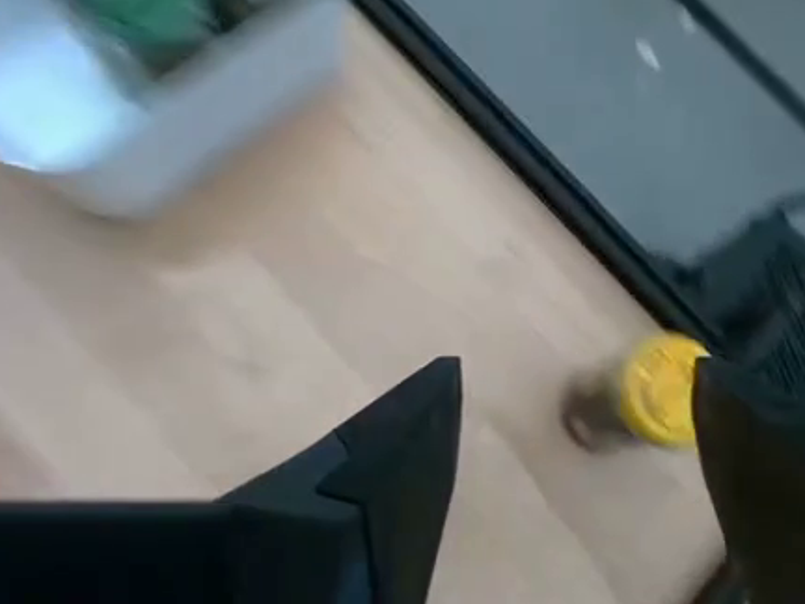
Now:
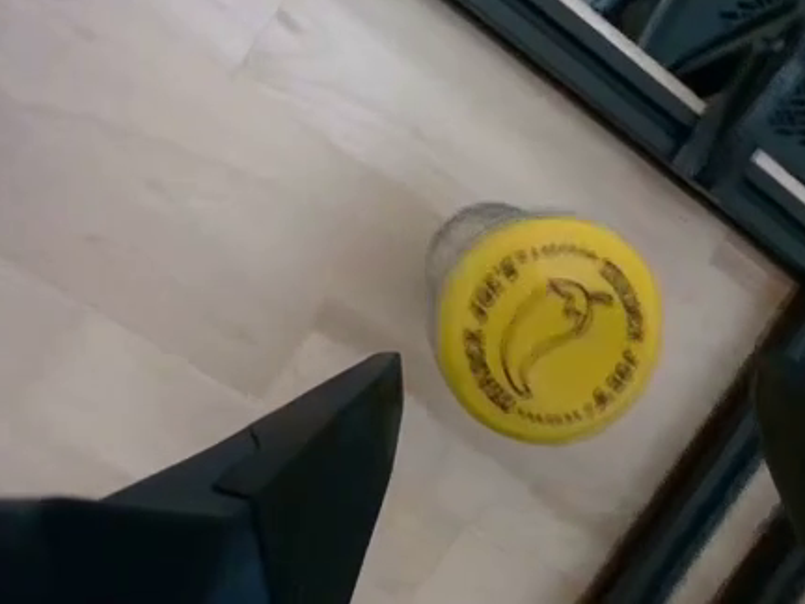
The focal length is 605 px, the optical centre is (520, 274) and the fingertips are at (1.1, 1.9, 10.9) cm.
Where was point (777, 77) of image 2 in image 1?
[763, 326]
